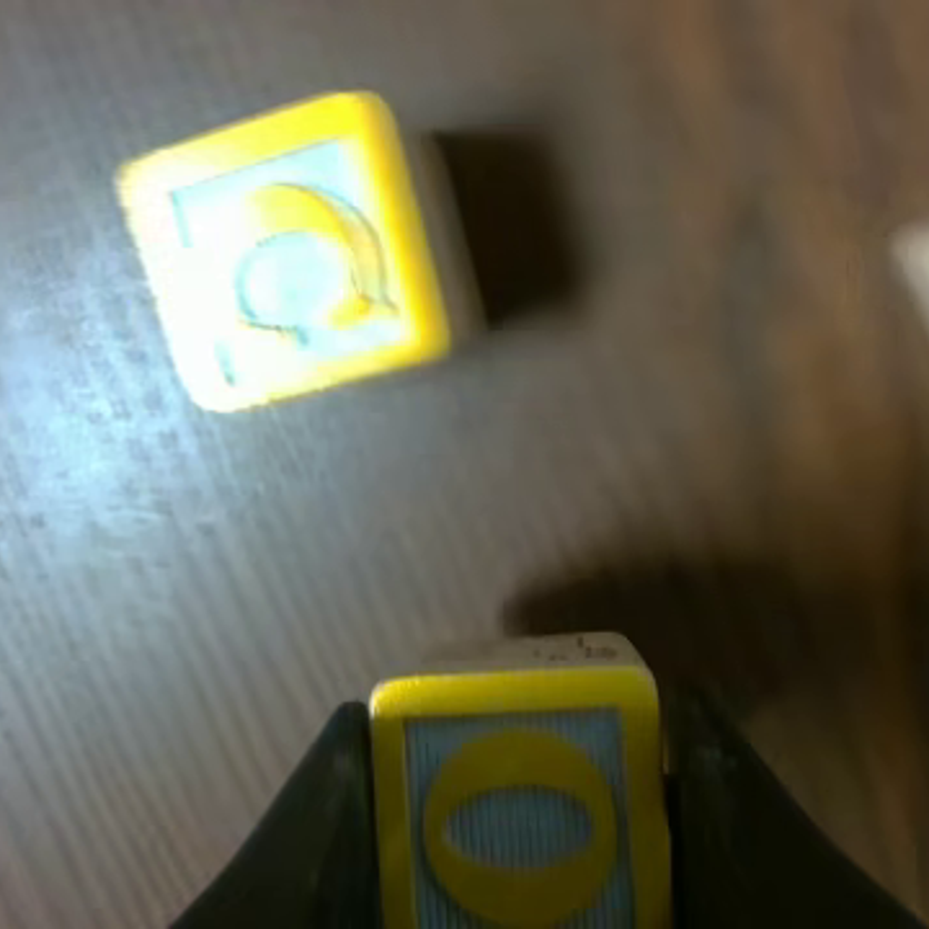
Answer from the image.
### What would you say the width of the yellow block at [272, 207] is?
Edge to edge, the yellow block at [272, 207] spans 3.2 cm.

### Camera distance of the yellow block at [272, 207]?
The camera sees the yellow block at [272, 207] at a depth of 9.2 cm.

